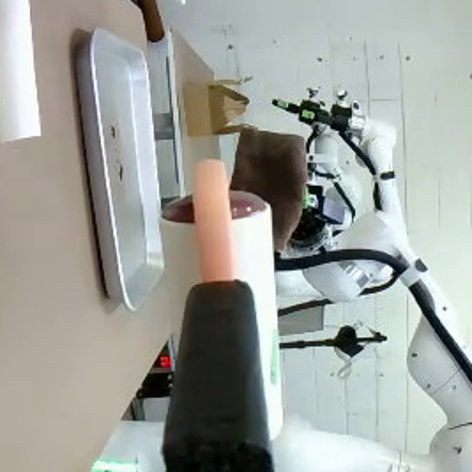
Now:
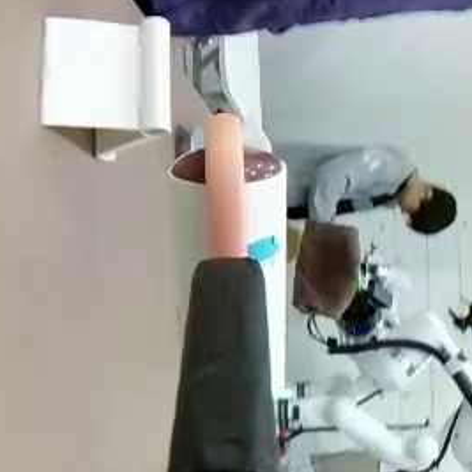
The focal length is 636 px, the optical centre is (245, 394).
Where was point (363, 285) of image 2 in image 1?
[310, 203]
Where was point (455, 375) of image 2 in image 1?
[412, 286]
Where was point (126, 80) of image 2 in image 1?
out of view
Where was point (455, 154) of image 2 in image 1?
out of view
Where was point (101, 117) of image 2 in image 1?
out of view
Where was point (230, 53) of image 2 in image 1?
out of view
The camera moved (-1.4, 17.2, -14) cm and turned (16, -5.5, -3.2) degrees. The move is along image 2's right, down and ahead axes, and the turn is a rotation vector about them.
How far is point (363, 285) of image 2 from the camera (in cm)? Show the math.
Match in image 1: (310, 203)
Lens distortion: too large to triangulate
Estimated depth ~ 105.3 cm
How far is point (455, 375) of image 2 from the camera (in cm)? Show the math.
Match in image 1: (412, 286)
Lens distortion: too large to triangulate
Estimated depth ~ 120.6 cm
